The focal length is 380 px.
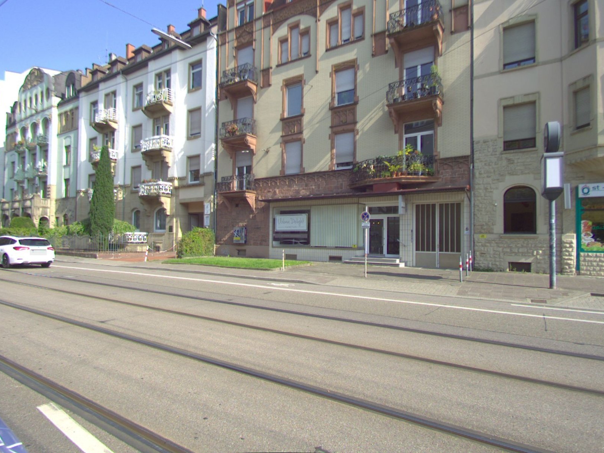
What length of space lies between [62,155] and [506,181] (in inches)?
1631

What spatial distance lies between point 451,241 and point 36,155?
4528 centimetres

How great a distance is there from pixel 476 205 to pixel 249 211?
13.3 m

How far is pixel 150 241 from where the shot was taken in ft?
97.0

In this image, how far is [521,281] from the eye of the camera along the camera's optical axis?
550 inches

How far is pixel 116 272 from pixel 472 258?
15.4m

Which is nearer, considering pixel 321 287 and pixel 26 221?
pixel 321 287

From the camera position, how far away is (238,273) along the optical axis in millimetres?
16220

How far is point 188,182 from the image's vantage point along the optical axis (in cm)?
2828

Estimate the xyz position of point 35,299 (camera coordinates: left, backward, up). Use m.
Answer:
(6.13, -8.37, -1.62)

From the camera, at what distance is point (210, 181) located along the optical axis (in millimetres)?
26303

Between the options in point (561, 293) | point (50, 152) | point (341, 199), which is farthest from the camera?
point (50, 152)

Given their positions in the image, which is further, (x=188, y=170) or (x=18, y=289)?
(x=188, y=170)

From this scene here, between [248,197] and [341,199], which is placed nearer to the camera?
[341,199]

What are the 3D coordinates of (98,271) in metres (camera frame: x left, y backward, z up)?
(9.09, -16.36, -1.95)

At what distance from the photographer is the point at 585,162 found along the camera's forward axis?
14.9 metres

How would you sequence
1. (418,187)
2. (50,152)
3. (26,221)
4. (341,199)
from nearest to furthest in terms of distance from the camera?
(418,187) → (341,199) → (26,221) → (50,152)

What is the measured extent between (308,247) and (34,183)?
37.7 m

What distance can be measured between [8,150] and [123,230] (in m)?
35.1

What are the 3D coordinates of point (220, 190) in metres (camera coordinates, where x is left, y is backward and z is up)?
(5.65, -25.71, 2.45)

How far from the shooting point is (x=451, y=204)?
712 inches

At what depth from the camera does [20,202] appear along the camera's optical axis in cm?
3991

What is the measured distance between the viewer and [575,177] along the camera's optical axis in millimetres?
15294
